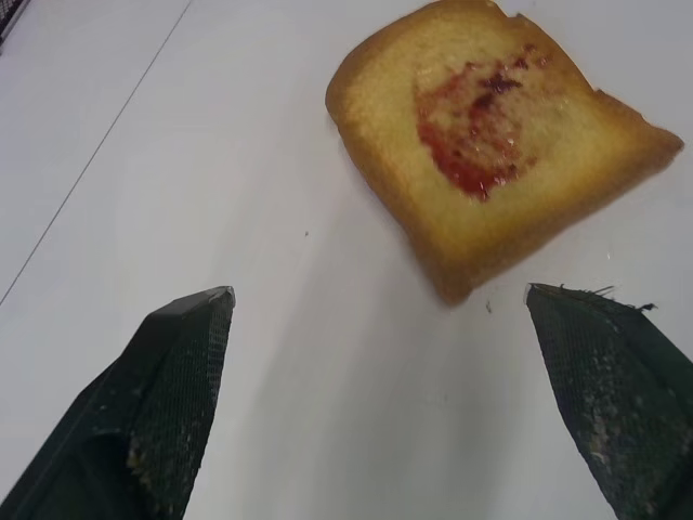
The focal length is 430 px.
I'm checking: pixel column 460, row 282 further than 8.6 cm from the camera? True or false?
true
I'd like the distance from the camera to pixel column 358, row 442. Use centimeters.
17.7 cm
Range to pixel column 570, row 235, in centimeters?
18.2 cm
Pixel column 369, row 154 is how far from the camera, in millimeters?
197 mm
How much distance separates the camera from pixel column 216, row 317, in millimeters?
92 mm
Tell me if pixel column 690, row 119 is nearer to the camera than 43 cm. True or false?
true
